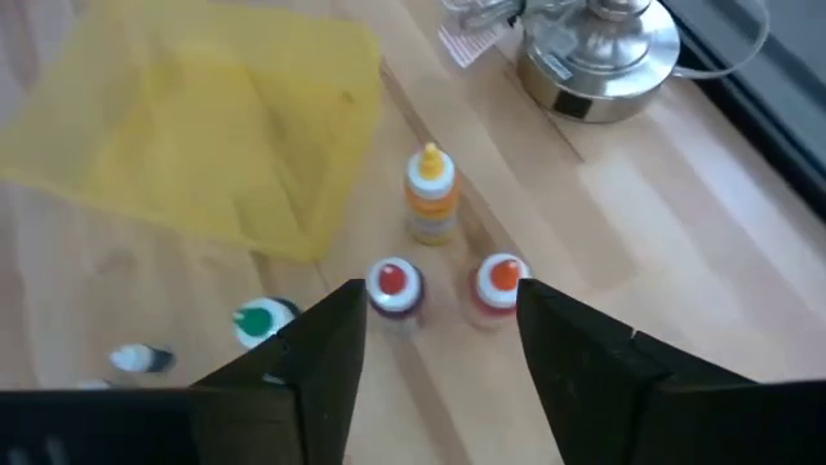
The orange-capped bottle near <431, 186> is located 13.8 cm from the end effector's fingertips.
